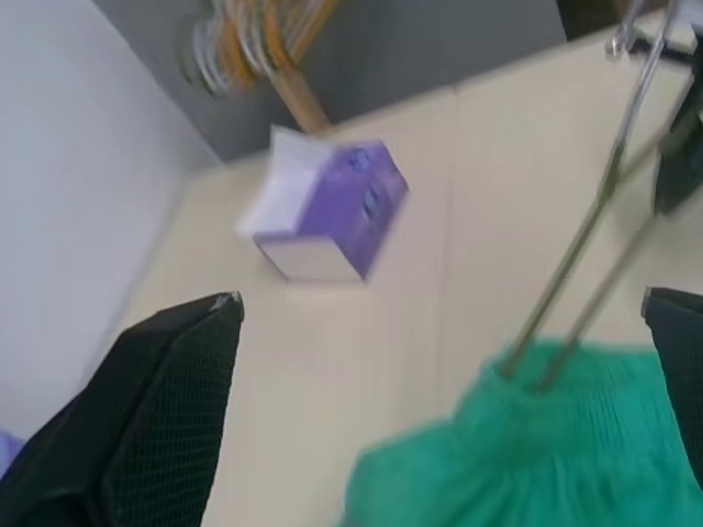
point-to-point distance the surface at 106,46–the surface at 590,488: 73.5 cm
depth to the surface at 702,432: 8.4 cm
more distant: the surface at 537,396 or the surface at 590,488: The surface at 537,396
the surface at 352,156 observed depth: 53.5 cm
the surface at 162,456 or the surface at 106,46 in front: The surface at 162,456
true distance the surface at 162,456 to the surface at 702,432: 7.4 cm
camera range to the surface at 321,299: 53.5 cm
